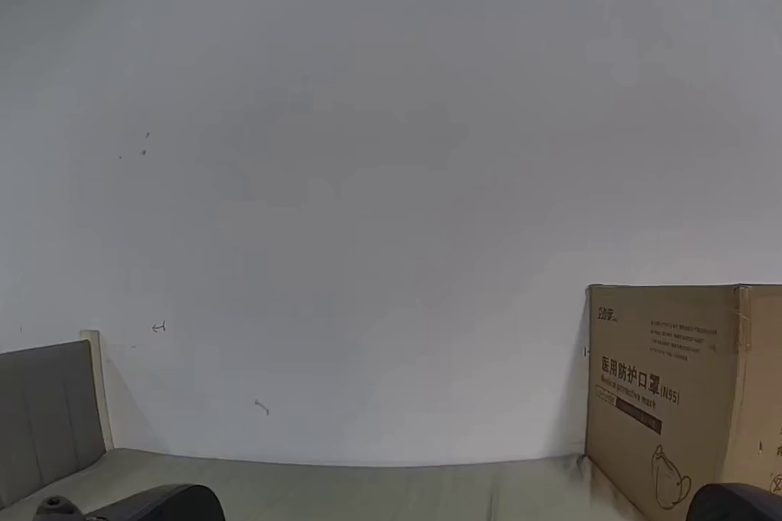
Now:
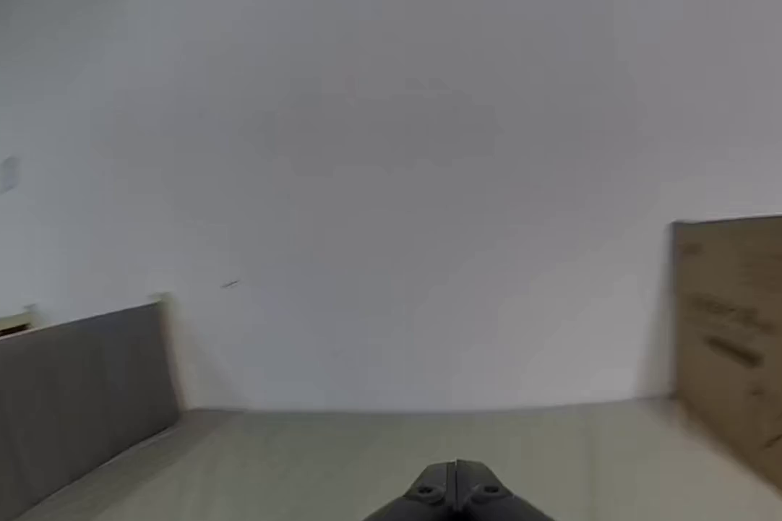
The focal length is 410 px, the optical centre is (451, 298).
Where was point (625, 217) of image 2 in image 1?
[540, 281]
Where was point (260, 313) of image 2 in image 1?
[184, 359]
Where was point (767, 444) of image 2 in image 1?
[670, 506]
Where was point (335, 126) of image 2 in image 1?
[265, 180]
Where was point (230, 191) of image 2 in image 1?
[162, 236]
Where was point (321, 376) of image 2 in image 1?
[240, 424]
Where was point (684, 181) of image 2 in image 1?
[601, 246]
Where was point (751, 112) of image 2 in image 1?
[675, 178]
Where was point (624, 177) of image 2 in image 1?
[541, 243]
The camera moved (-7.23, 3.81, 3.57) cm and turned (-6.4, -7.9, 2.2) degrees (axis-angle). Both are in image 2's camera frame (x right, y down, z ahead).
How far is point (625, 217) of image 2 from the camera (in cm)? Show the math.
Match in image 1: (540, 281)
Lens distortion: too large to triangulate
Estimated depth ≈ 101.9 cm
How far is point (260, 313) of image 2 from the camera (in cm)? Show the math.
Match in image 1: (184, 359)
Lens distortion: too large to triangulate
Estimated depth ≈ 110.4 cm
